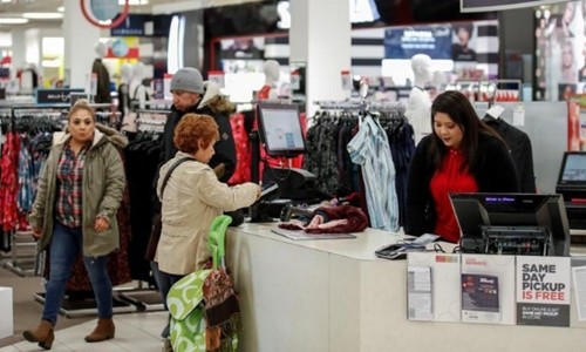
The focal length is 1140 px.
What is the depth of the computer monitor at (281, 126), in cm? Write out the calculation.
Opposite edges: (280, 103), (280, 156)
Physical span ≈ 30.5 cm
Span in pixels = 156 − 103 = 53 px
Depth = focal length × physical span ÷ span in pixels = 1140 × 30.5 ÷ 53 = 656.0 cm
